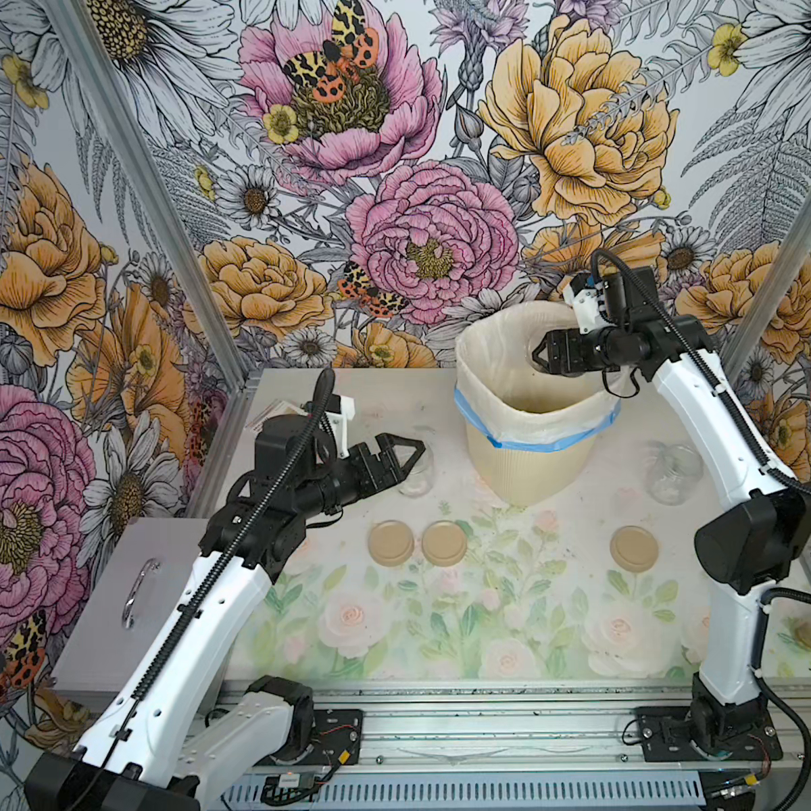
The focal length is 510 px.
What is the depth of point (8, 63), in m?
0.638
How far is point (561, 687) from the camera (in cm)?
81.8
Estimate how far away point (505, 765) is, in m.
0.737
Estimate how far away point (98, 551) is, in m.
0.798
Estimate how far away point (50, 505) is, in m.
0.705
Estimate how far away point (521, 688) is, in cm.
82.1
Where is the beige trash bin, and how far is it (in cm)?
(527, 484), 103.6 cm
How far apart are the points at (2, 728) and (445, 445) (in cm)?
77.5
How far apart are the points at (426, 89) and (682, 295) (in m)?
0.659
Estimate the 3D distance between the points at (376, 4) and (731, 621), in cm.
94.8
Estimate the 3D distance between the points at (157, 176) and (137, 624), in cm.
74.1
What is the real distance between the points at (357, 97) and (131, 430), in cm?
66.9
